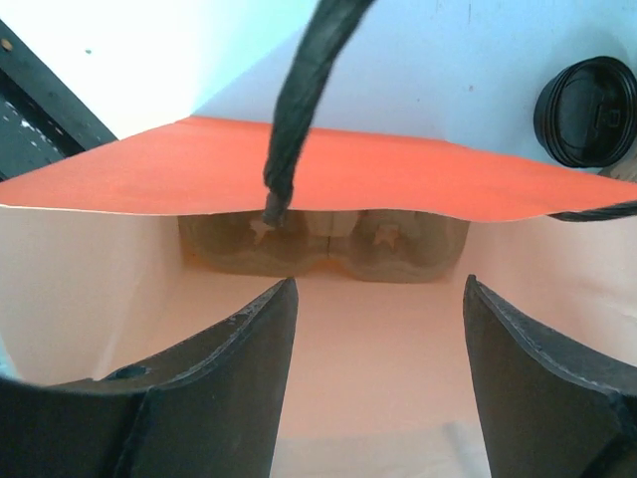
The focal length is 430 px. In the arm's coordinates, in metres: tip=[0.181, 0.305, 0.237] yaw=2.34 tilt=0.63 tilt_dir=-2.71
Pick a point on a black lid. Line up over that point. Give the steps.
Black lid: pixel (586, 107)
Where the gripper would land: (317, 180)
Error right in the picture ≈ 0.235 m
Error up in the picture ≈ 0.059 m
Picture right, in the arm's axes = (cos(yaw), sin(yaw)) = (cos(2.34), sin(2.34)) = (-0.696, 0.718)
Picture up, in the arm's axes = (-sin(yaw), cos(yaw)) = (-0.718, -0.696)
Move = error right × picture right + error up × picture up = 0.235 × (-0.696, 0.718) + 0.059 × (-0.718, -0.696) = (-0.206, 0.128) m
New position = tip + move = (0.181, 0.305) + (-0.206, 0.128) = (-0.025, 0.433) m
Distance to move = √((-0.206)² + 0.128²) = 0.243 m
Lined up before the move (within 0.02 m)? 0.243 ≥ 0.02, so no
